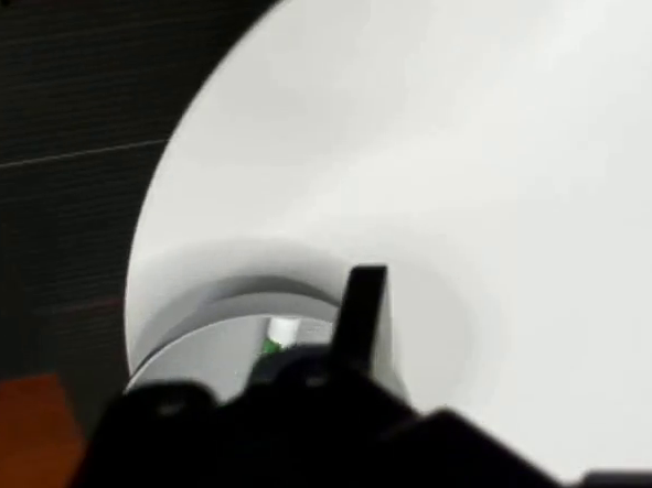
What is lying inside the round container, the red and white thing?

The small thing in the container is green and white, not red and white.

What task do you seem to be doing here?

You seem to be either picking up a small object from a round container or placing it there.

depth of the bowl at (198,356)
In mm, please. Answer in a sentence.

In camera coordinates, the bowl at (198,356) has a depth of 530 millimeters.

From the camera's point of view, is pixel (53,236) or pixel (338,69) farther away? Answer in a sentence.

Comparing pixel (53,236) and pixel (338,69), the more distant object is pixel (53,236).

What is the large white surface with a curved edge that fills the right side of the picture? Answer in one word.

Table

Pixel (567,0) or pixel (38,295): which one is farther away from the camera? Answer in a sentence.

Looking at pixel (567,0) and pixel (38,295), the one further back is pixel (38,295).

